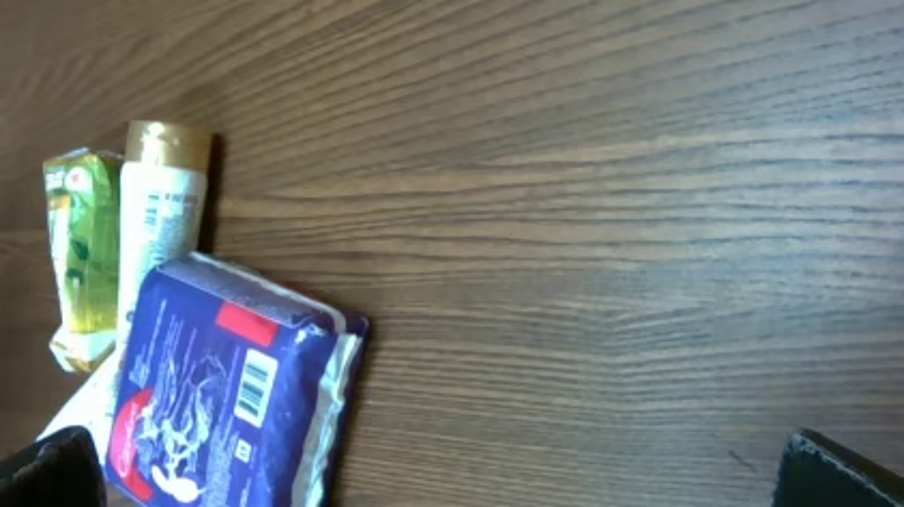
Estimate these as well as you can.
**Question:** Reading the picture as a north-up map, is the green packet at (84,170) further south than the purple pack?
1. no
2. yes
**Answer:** 1

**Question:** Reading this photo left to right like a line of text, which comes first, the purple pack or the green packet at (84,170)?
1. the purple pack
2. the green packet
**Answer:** 2

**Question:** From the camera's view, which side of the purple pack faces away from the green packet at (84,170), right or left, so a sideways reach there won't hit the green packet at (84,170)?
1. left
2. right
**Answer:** 2

